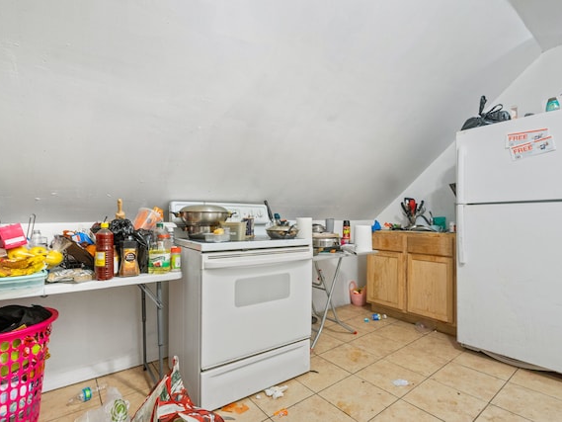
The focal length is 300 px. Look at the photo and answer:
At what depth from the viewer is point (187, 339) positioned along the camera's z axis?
167cm

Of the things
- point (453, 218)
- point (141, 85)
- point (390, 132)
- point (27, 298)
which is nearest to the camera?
point (141, 85)

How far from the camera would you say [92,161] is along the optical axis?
1.62 metres

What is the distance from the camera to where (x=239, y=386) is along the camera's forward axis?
162 centimetres

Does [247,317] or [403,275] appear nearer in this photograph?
[247,317]

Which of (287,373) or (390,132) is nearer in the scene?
(287,373)

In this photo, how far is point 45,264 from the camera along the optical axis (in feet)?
4.45

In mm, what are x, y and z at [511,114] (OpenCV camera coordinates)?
(1684, -708, 2178)

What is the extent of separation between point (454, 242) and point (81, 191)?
8.75 ft

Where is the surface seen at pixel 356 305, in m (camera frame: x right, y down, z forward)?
(0.83, 1.05, 3.32)

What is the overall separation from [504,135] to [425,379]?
166cm

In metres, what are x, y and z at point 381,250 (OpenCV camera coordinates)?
(1.01, 0.40, 3.01)

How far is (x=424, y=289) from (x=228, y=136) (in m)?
2.10

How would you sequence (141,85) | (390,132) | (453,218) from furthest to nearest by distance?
(453,218), (390,132), (141,85)

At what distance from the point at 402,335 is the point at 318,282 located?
94cm

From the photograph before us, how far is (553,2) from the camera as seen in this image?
1.99 m

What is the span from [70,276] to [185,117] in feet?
3.10

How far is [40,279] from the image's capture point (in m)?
1.27

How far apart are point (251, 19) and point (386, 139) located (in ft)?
5.00

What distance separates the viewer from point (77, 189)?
1.70m

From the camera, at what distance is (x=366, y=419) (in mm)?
1477

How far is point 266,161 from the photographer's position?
215 centimetres

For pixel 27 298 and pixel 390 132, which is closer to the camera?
pixel 27 298
